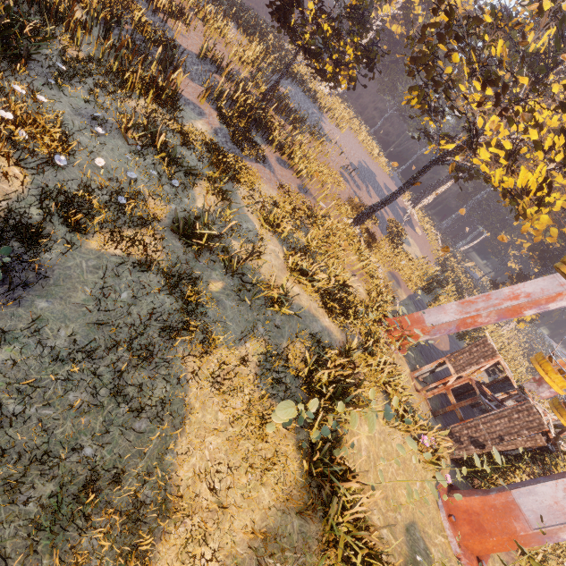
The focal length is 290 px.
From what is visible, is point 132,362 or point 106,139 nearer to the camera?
point 132,362

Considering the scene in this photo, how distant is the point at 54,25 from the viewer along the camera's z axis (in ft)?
34.5

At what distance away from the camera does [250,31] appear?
92.7 feet

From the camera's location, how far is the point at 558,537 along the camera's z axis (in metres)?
8.98

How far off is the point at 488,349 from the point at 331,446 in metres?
9.83

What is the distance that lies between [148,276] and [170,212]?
9.82ft

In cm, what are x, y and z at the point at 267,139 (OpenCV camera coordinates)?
(-102, -955, 1898)

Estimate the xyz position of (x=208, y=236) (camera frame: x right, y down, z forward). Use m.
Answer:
(-2.41, -1.51, 9.26)

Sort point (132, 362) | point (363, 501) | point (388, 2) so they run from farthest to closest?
point (388, 2), point (363, 501), point (132, 362)

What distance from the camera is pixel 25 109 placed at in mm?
7625

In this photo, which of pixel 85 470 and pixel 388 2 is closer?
pixel 85 470

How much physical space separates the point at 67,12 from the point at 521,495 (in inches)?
992

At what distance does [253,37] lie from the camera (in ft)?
87.5

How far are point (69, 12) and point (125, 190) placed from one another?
8245 millimetres

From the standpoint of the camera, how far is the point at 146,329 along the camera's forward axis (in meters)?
6.56

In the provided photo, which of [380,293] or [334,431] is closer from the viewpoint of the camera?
[334,431]

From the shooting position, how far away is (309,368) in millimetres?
8865

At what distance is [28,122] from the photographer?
7137 mm

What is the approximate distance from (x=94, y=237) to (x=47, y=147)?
258cm

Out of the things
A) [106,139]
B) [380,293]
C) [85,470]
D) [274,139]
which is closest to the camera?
[85,470]

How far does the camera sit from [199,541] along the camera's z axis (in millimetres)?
4944

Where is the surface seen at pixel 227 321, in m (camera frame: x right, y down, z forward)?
(-1.61, 1.11, 8.27)

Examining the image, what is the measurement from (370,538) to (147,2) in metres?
27.8
